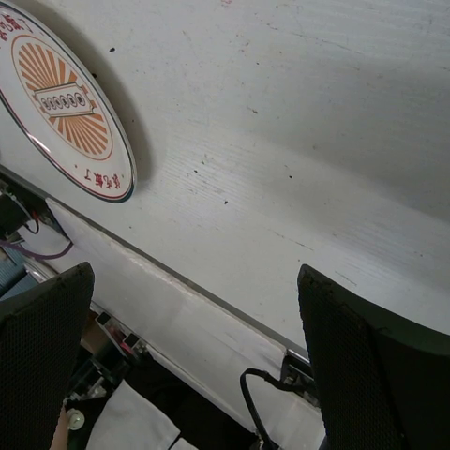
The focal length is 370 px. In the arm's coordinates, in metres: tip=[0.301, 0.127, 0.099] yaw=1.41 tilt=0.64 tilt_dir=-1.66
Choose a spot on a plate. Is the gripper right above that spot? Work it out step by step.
Plate: pixel (46, 88)
Where the gripper would land: (301, 153)
Gap right in the picture ≈ -0.228 m
Gap up in the picture ≈ -0.046 m, ignoring height (the point only appears above the landing spot because of the viewpoint)
Picture right, in the arm's axes = (cos(yaw), sin(yaw)) = (cos(1.41), sin(1.41)) = (0.160, 0.987)
Picture up, in the arm's axes = (-sin(yaw), cos(yaw)) = (-0.987, 0.160)
Move = gap right × picture right + gap up × picture up = -0.228 × (0.160, 0.987) + (-0.046) × (-0.987, 0.160) = (0.009, -0.232) m
Target = tip + move = (0.301, 0.127) + (0.009, -0.232) = (0.310, -0.105) m
Distance to move = √(0.009² + (-0.232)²) = 0.232 m
Lined up (within 0.02 m)? 0.232 ≥ 0.02, so no
